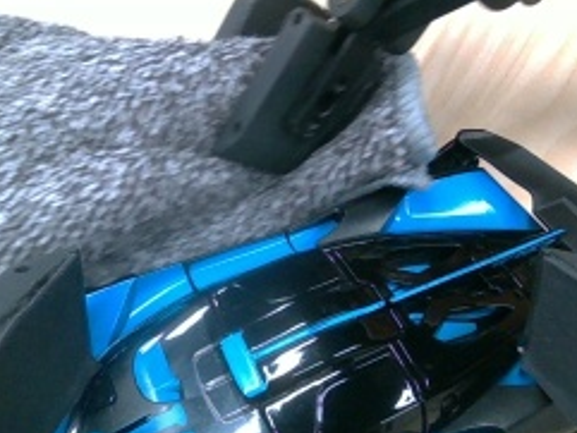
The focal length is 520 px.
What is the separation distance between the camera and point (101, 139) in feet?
0.36

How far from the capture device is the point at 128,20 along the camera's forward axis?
0.678 ft

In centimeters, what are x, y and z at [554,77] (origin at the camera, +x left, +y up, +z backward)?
(-10.3, 5.4, -21.2)

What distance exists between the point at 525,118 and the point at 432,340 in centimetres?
12.8

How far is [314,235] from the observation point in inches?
4.56

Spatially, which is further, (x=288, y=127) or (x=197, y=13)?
(x=197, y=13)

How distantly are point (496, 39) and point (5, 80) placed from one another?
0.19m

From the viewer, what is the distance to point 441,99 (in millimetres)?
195

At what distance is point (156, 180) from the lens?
0.359ft

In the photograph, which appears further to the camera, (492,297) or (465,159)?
(465,159)

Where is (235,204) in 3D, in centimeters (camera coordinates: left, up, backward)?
(1.3, 0.3, -12.2)

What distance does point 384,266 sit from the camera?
103 mm

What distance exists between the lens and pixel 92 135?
10.8 cm

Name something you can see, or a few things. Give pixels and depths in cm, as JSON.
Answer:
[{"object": "grey fuzzy cloth", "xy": [34, 159], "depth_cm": 10.2}]

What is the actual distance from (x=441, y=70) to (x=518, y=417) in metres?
0.15

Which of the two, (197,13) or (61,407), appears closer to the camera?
(61,407)

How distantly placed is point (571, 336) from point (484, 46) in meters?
0.17

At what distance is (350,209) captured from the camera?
121 millimetres
